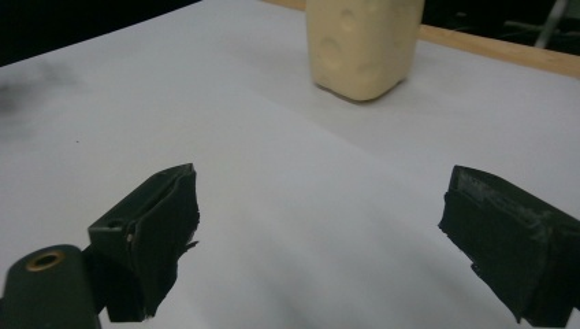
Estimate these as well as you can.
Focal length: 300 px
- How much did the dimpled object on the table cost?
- I can't tell what it cost from the photo.
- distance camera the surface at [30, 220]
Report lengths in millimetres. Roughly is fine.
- It's about 223 millimetres away.
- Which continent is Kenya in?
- Kenya is in Africa.
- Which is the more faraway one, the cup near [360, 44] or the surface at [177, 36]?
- It's the surface at [177, 36].
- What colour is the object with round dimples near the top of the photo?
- Pale yellow or cream
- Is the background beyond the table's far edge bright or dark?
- Mostly dark
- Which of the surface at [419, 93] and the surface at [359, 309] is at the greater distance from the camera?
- It's the surface at [419, 93].
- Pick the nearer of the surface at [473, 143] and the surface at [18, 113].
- Looks like the surface at [473, 143].
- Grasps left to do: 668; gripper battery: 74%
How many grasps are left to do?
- 668 grasps
